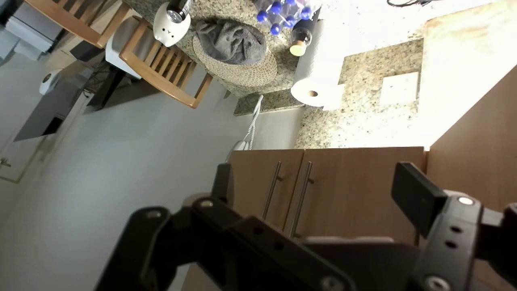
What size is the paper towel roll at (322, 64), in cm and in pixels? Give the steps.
Real size ≈ 32.6 cm
Endpoints: (313, 105), (334, 20)
Apparent size = √((334 - 313)² + (105 - 20)²) = 88 px
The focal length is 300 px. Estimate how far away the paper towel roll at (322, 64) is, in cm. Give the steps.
Distance from the camera = focal length · real size / apparent size = 300 · 32.6 / 88 = 111.1 cm
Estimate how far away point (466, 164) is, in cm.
39.4
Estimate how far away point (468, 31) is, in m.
0.890
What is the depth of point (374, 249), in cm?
9.4
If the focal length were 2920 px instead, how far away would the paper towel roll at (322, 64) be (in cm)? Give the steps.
Distance from the camera = focal length · real size / apparent size = 2920 · 32.6 / 88 = 1081.7 cm
